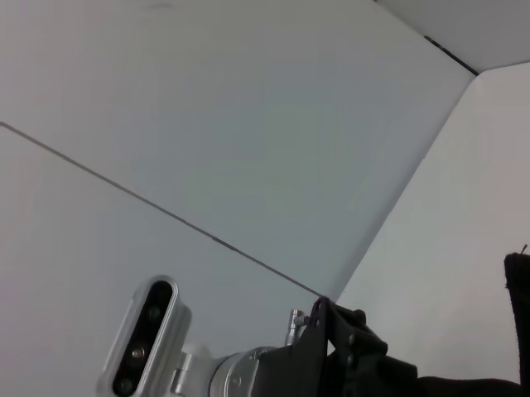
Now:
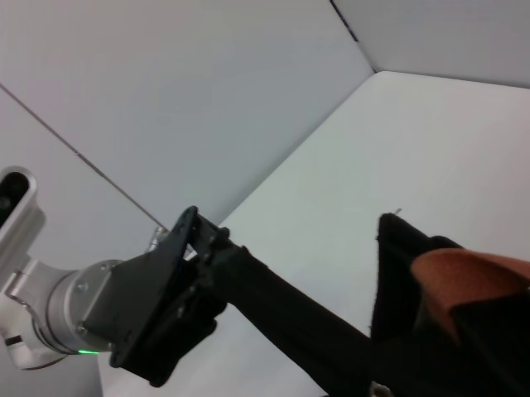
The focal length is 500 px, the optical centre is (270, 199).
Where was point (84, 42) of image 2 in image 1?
[192, 138]
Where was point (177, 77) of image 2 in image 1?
[279, 142]
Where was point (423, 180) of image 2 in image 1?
out of view
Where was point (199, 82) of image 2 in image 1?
[300, 140]
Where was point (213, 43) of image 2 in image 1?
[303, 101]
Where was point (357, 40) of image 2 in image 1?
[446, 51]
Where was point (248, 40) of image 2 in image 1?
[335, 87]
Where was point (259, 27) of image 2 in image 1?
[343, 72]
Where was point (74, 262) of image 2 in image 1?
[230, 337]
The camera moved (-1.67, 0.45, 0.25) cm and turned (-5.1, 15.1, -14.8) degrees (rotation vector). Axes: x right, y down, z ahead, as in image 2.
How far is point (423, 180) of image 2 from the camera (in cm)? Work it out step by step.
Same point in image 1: out of view, so can't triangulate
Estimated depth ~ 52.9 cm
